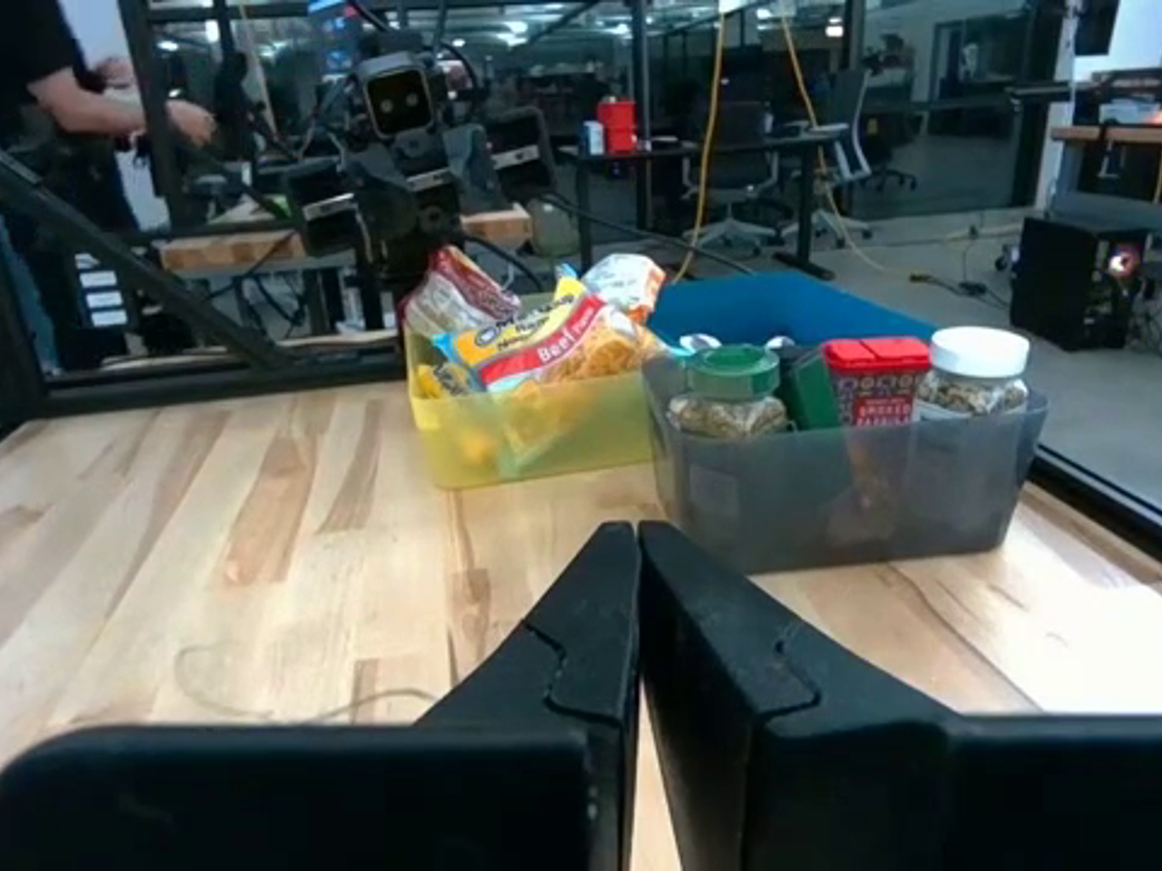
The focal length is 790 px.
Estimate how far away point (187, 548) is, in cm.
47.4
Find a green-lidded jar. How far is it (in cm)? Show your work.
Pixel: (727, 407)
Opposite edges: (672, 400), (777, 387)
Apparent size = sqrt((777 - 672)^2 + (400 - 387)^2) = 106 px
Actual size ≈ 5.4 cm
Distance from the camera = focal length * actual size / apparent size = 790 * 5.4 / 106 = 40.2 cm
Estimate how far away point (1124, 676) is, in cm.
32.2
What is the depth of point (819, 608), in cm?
37.8
